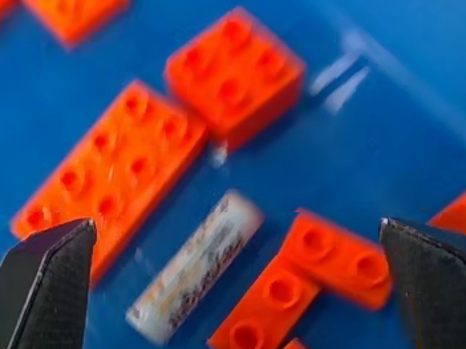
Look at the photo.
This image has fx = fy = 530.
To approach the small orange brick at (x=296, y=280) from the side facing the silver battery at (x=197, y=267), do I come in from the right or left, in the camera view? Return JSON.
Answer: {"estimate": "left"}
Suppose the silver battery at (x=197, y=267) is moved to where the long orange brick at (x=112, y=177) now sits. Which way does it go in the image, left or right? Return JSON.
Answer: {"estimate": "left"}
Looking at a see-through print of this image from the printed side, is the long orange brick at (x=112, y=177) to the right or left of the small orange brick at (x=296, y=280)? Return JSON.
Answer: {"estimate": "left"}
